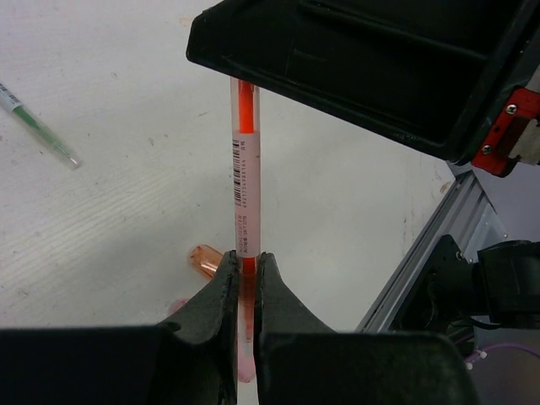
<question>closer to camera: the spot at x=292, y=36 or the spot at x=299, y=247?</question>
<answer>The spot at x=292, y=36.</answer>
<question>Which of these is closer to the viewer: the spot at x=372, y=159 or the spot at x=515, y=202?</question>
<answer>The spot at x=372, y=159.</answer>
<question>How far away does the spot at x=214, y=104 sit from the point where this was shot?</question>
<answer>Approx. 33.0 cm.</answer>
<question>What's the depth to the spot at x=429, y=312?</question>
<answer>Approx. 41.3 cm.</answer>
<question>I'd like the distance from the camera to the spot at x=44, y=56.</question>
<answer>Approx. 25.0 cm.</answer>
